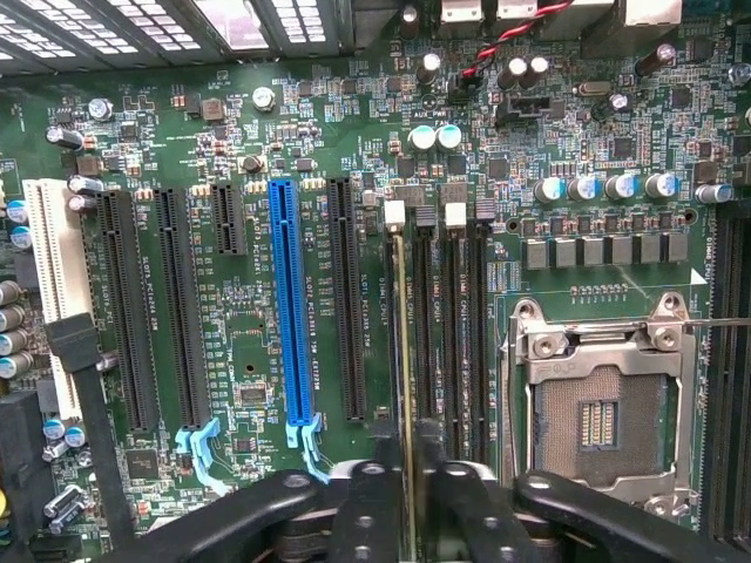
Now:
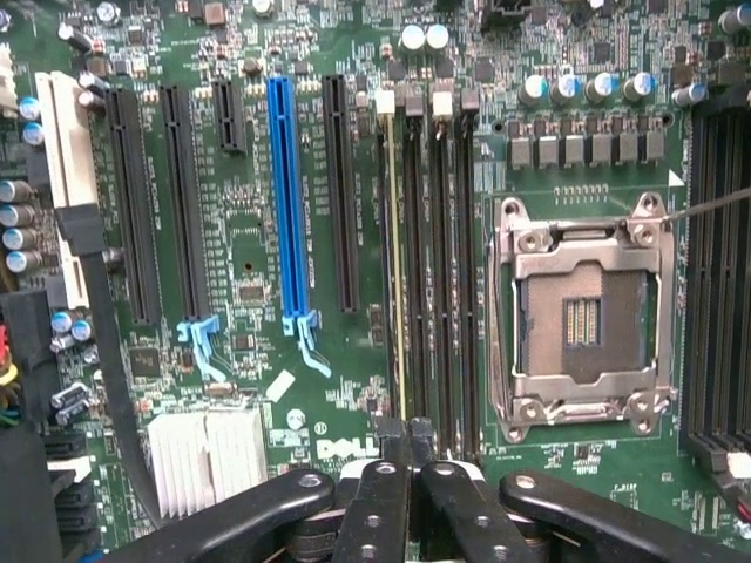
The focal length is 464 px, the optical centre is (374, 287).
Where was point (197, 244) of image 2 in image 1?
[196, 346]
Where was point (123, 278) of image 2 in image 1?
[118, 380]
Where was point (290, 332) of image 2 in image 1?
[294, 444]
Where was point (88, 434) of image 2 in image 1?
[83, 536]
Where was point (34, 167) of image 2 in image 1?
[23, 269]
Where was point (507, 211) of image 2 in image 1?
[521, 312]
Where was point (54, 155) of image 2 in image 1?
[43, 259]
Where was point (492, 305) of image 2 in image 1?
[504, 408]
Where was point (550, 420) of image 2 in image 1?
hidden
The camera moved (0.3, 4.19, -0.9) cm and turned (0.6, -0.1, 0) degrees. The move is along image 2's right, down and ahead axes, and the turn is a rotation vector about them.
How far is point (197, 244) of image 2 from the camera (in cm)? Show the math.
Match in image 1: (196, 346)
Lens distortion: small
With the camera's turn undone = (196, 346) rotated by (-0.6, 0.1, 0) degrees = (197, 351)
Parallax in y = 351 - 244 = 107 px
Pixels from centre = 351 - 287 = 64 px
Depth = (focal length × move down - pixels from centre × move ahead) / parallax = (464 × 4.19 - 64 × (-0.9)) / 107 = (1944.16 - (-57.6)) / 107 = 2001.76 / 107 = 18.7 cm
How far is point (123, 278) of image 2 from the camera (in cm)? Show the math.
Match in image 1: (118, 380)
Lens distortion: small
With the camera's turn undone = (118, 380) rotated by (-0.6, 0.1, 0) degrees = (119, 385)
Parallax in y = 385 - 278 = 107 px
Pixels from centre = 385 - 287 = 98 px
Depth = (focal length × move down - pixels from centre × move ahead) / parallax = (464 × 4.19 - 98 × (-0.9)) / 107 = (1944.16 - (-88.2)) / 107 = 2032.36 / 107 = 19.0 cm
